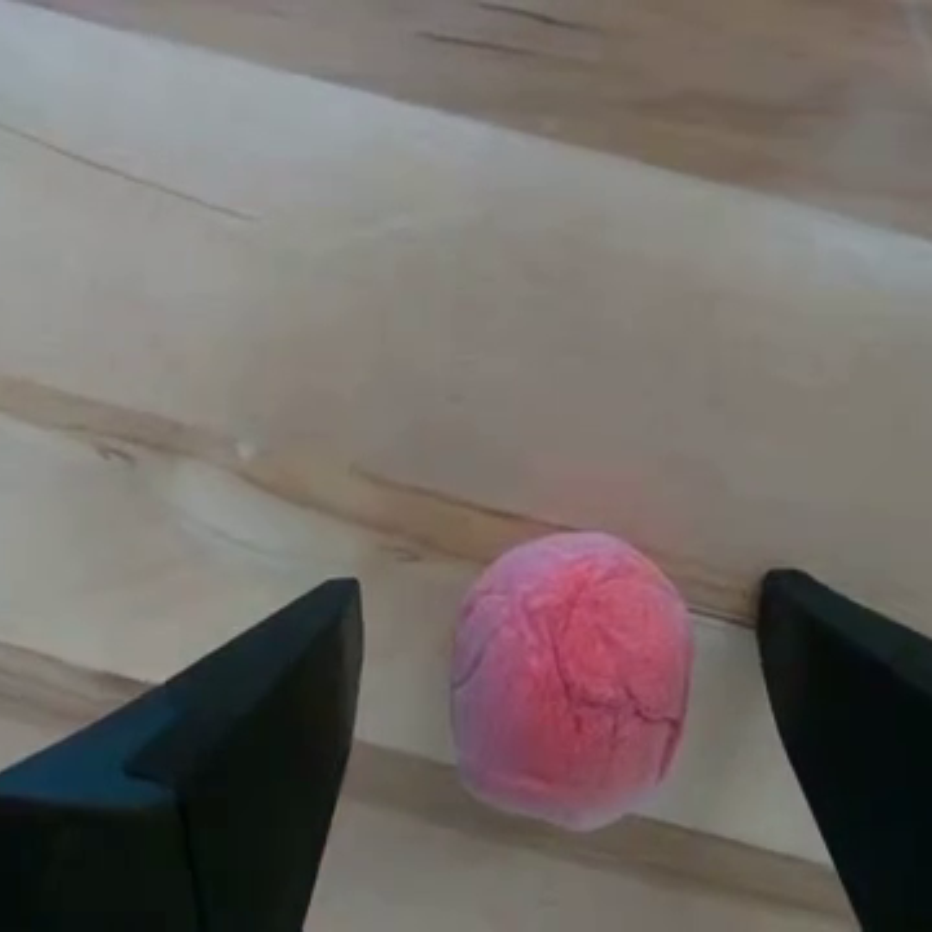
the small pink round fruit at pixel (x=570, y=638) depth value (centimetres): 8.9
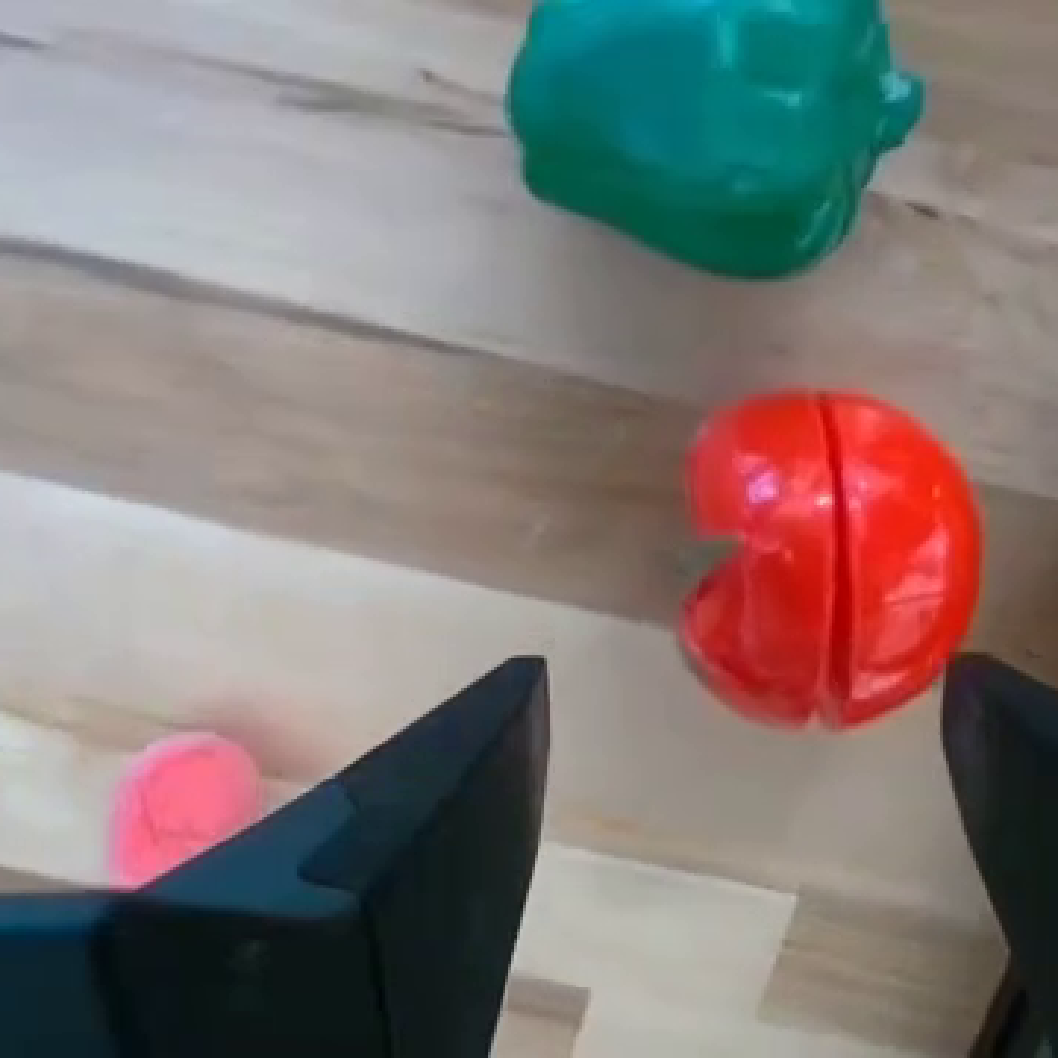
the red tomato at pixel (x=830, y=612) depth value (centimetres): 13.3
